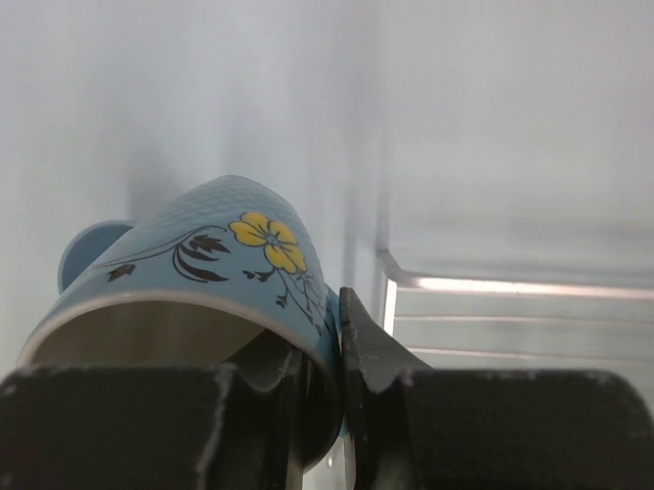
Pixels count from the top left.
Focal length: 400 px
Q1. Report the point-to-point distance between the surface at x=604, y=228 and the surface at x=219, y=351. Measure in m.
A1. 0.324

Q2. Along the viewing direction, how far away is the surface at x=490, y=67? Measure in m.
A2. 0.314

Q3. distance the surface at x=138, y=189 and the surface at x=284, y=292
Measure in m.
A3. 0.278

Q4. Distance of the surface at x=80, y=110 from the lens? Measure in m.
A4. 0.329

